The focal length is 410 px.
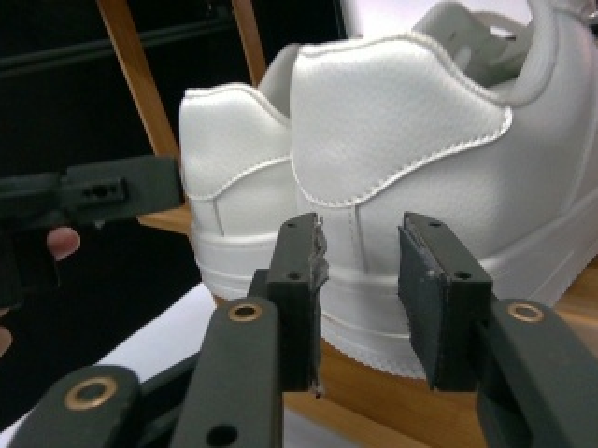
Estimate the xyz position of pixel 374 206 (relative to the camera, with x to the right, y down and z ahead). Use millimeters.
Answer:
(24, -6, 126)

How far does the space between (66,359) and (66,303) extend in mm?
160

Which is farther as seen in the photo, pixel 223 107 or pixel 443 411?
pixel 443 411

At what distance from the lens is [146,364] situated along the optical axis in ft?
1.585

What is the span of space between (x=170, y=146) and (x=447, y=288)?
1.144 feet

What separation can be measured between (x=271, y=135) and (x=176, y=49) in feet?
4.178

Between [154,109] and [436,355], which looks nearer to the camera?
[436,355]

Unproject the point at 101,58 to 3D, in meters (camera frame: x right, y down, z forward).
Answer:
(-0.546, -0.462, 1.165)

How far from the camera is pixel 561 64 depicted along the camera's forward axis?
0.131m

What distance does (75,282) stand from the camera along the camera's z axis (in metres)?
1.150

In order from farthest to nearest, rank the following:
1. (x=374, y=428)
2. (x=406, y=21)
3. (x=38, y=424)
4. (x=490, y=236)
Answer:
(x=406, y=21) > (x=374, y=428) > (x=490, y=236) > (x=38, y=424)

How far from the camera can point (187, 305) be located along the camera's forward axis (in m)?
0.573

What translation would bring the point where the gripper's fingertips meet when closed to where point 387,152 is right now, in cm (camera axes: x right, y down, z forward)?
(1.1, -2.8, 1.1)

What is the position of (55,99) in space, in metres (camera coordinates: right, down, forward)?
(-0.628, -0.323, 1.091)

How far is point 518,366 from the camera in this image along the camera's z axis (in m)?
0.055

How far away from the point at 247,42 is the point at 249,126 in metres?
0.301

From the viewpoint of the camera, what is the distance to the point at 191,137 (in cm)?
17.6

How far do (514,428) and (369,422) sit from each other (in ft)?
0.985

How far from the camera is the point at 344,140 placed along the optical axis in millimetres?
137

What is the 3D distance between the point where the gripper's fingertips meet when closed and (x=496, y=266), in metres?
0.046

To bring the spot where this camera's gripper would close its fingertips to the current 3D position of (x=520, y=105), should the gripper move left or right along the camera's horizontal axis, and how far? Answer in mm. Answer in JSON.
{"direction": "right", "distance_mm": 56}

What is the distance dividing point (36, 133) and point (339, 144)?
3.826ft

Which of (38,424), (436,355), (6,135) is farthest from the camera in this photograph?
(6,135)

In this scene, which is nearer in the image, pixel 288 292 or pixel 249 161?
pixel 288 292

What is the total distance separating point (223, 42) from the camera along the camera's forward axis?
140.5 centimetres

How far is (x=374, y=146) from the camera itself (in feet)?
0.422

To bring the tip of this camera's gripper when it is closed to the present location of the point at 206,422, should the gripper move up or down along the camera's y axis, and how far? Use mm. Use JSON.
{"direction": "down", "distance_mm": 18}
